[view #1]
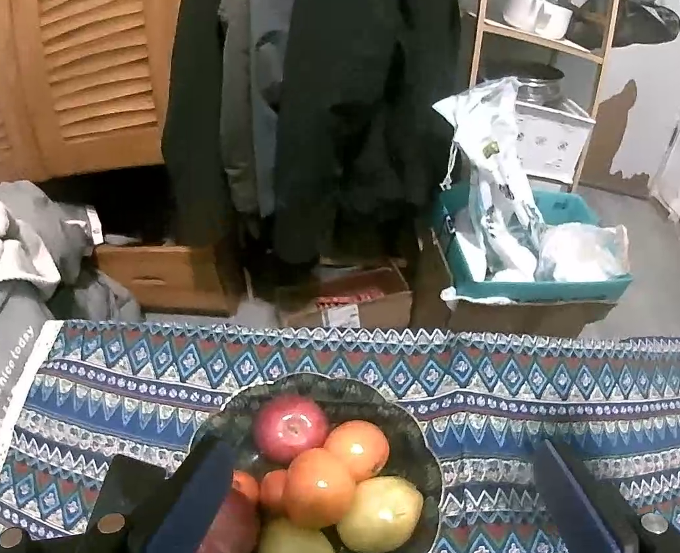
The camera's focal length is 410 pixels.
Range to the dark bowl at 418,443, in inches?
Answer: 13.6 inches.
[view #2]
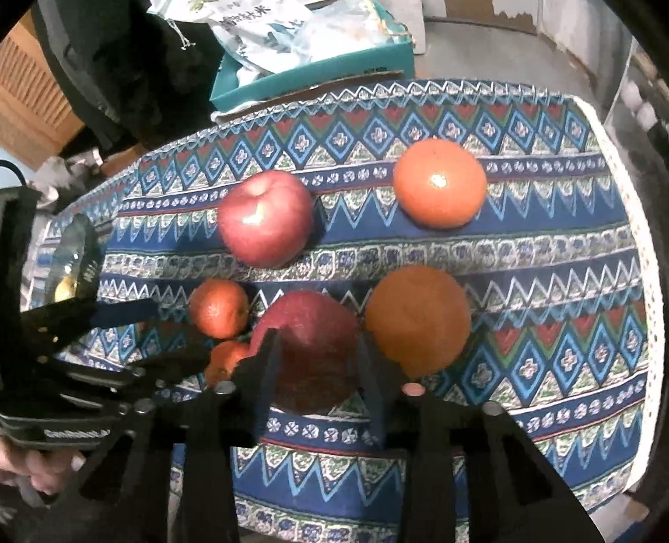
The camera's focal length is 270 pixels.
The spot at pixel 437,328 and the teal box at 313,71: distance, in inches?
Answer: 16.0 inches.
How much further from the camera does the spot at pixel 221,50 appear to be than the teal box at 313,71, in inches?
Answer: 2.6 inches.
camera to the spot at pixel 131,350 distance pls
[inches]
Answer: 8.4 inches.
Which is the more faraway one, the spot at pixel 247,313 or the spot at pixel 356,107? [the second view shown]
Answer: The spot at pixel 356,107.
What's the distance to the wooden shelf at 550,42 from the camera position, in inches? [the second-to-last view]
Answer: 25.5 inches.
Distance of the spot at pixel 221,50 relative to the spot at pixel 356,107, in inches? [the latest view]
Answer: 17.7 inches.
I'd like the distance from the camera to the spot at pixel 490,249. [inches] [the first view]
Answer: 26.5 inches.
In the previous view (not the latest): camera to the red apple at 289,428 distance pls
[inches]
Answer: 13.7 inches.
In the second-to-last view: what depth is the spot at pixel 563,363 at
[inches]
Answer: 17.5 inches.
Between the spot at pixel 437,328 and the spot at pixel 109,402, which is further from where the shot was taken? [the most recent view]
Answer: The spot at pixel 437,328.
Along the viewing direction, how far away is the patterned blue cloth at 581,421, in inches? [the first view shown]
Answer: 15.7 inches.
